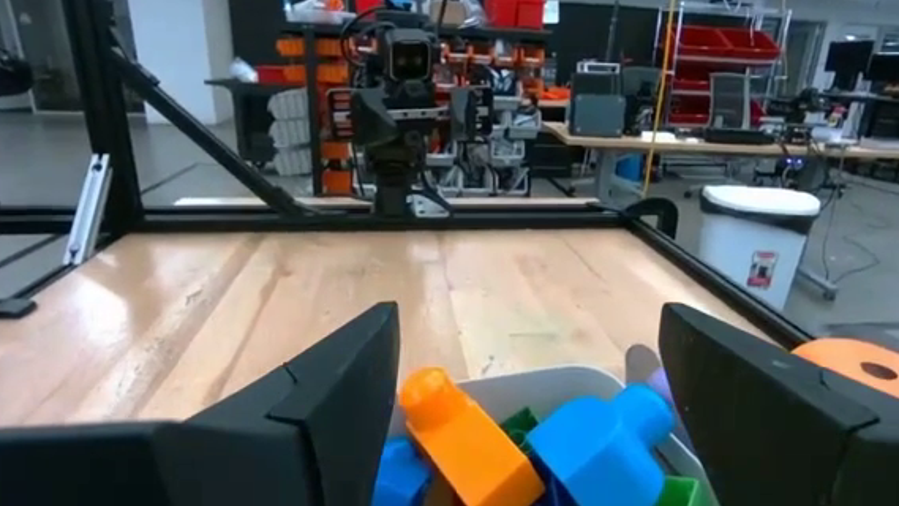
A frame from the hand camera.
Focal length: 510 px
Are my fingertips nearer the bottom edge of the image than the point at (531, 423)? no
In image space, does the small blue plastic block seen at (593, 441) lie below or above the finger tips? below
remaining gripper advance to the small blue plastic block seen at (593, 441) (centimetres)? 6.7
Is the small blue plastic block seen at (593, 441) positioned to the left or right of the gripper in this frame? right
